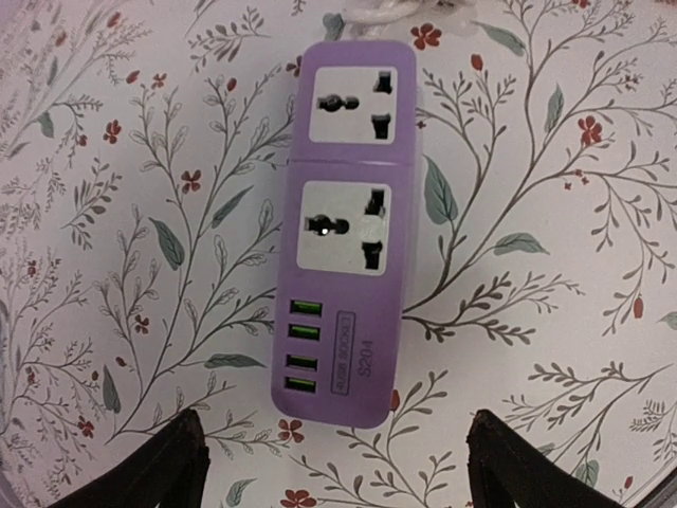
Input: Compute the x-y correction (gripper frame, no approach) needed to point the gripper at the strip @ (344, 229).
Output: 0.3 centimeters right / 3.7 centimeters up
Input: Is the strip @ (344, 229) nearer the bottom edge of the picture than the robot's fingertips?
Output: no
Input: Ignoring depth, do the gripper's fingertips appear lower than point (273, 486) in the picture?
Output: no
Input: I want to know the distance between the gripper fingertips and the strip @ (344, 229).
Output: 7.2 centimeters
